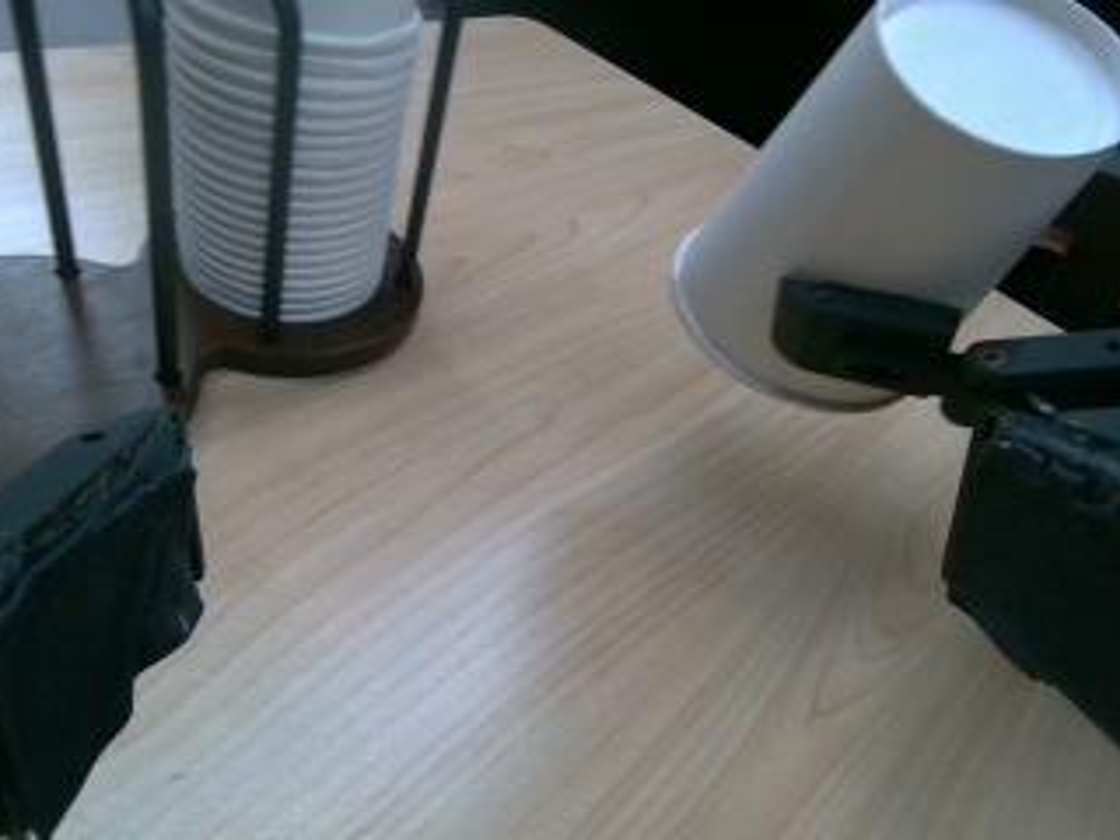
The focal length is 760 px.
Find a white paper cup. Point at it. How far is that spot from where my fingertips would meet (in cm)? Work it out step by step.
Where the fingertips would meet: at (558, 470), depth ~ 11.4 cm
White paper cup: at (971, 106), depth ~ 14.7 cm
Ahead = object depth - fingertip depth = 14.7 - 11.4 = 3.3 cm
Right of the fingertips ~ 8.3 cm
Down from the fingertips ~ -6.9 cm
Total distance = sqrt(ahead**2 + right**2 + down**2) = sqrt(3.3**2 + 8.3**2 + (-6.9)**2) = 11.3 cm
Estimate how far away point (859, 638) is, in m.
0.244
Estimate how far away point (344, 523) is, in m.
0.231
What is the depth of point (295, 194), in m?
0.235
